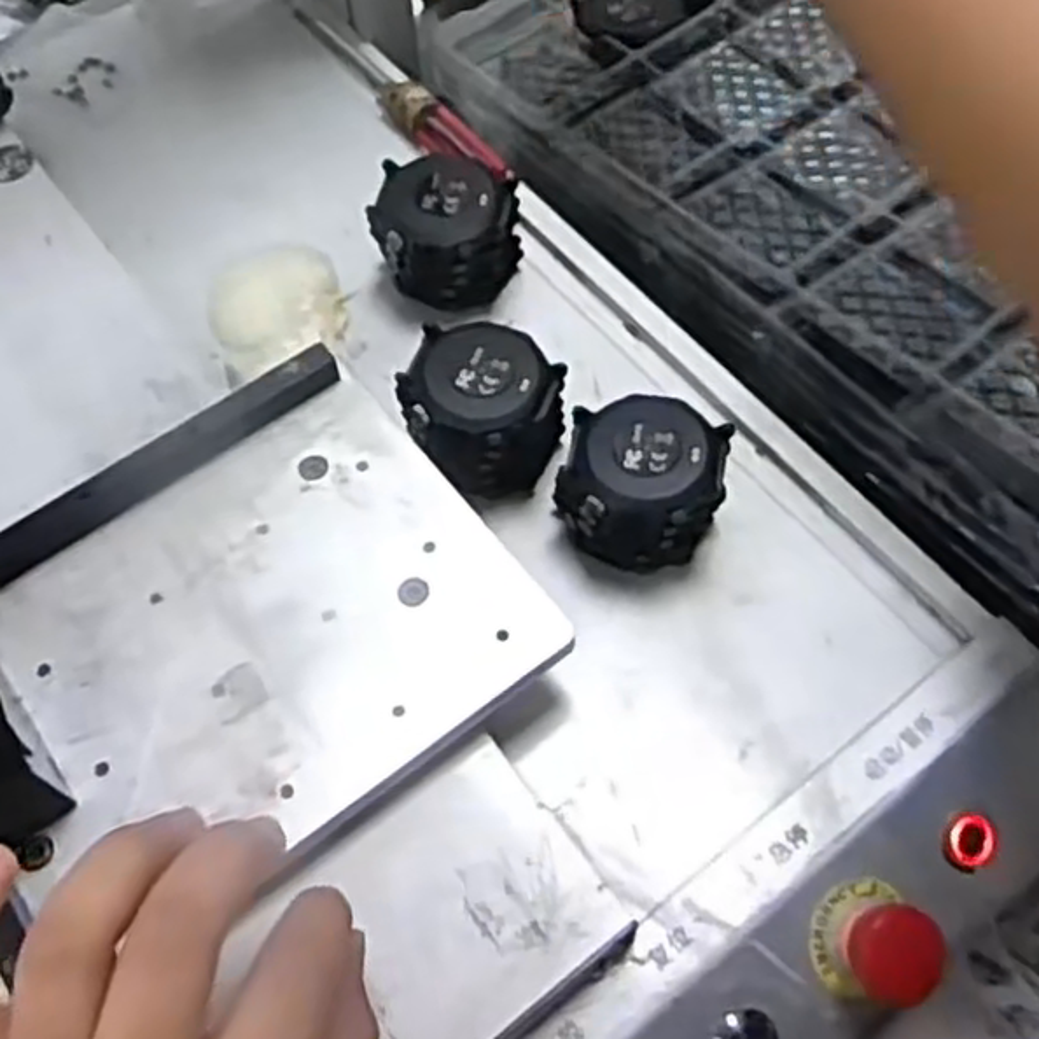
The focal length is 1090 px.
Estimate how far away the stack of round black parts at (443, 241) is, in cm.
44.4
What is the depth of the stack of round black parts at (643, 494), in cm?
38.8
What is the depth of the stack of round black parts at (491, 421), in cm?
40.3
